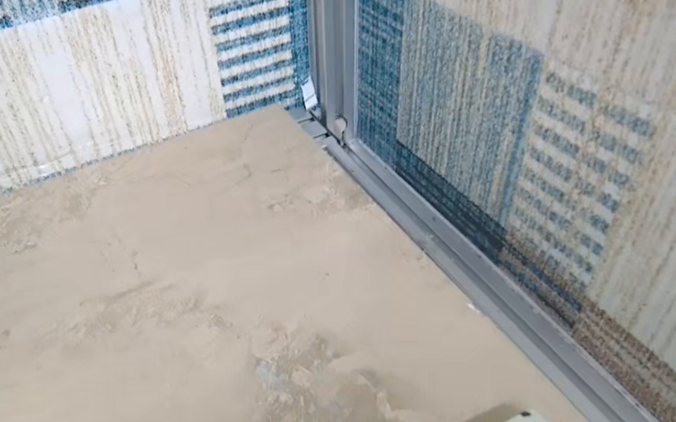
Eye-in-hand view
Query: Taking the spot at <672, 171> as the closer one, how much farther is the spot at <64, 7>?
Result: about 12.0 cm
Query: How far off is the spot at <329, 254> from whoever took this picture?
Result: about 33.7 cm
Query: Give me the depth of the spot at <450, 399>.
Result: about 25.8 cm
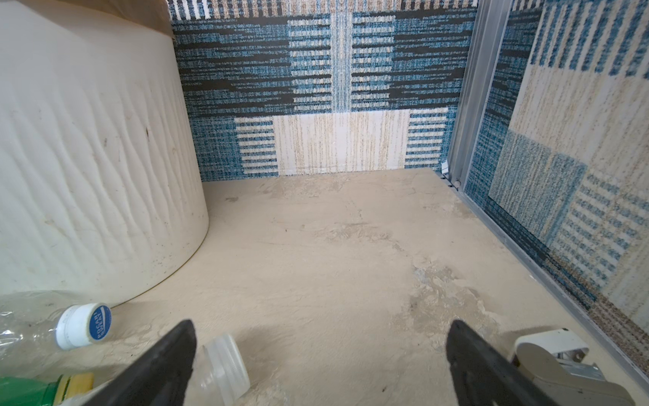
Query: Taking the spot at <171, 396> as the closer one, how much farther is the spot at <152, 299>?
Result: about 18.8 cm
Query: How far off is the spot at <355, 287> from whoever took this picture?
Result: about 27.8 cm
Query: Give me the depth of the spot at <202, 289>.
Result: about 28.2 cm
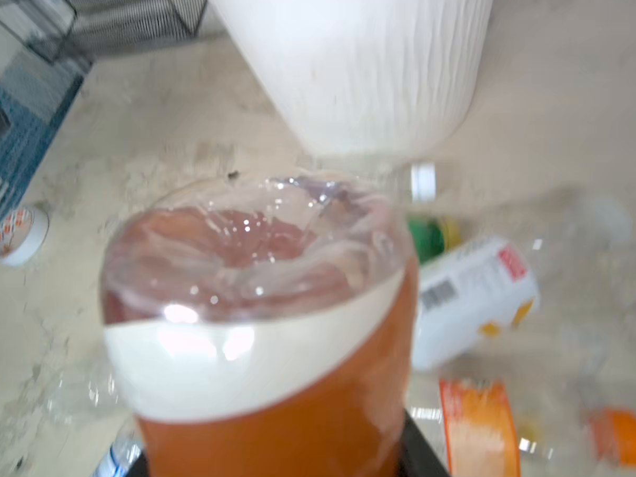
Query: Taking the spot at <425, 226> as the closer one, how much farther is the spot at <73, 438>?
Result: about 5.9 cm
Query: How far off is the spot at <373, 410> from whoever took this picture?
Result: about 6.4 cm
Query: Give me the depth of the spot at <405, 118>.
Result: about 33.0 cm
